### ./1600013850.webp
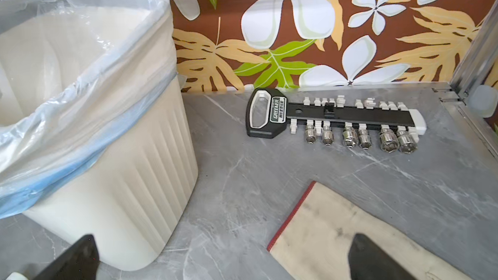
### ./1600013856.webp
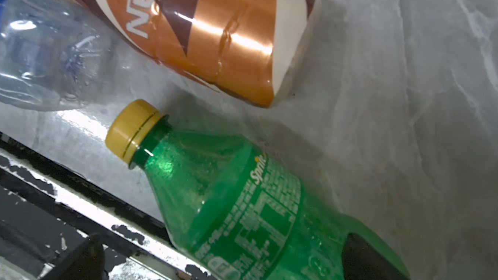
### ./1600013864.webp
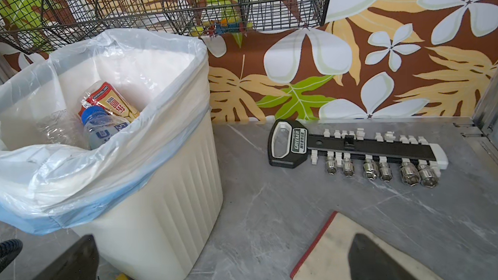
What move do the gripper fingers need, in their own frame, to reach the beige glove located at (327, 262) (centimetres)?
right 15.9, down 26.6, forward 16.6
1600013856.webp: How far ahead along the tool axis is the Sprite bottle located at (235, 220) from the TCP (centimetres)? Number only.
1.0
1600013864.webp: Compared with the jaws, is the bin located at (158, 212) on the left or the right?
left
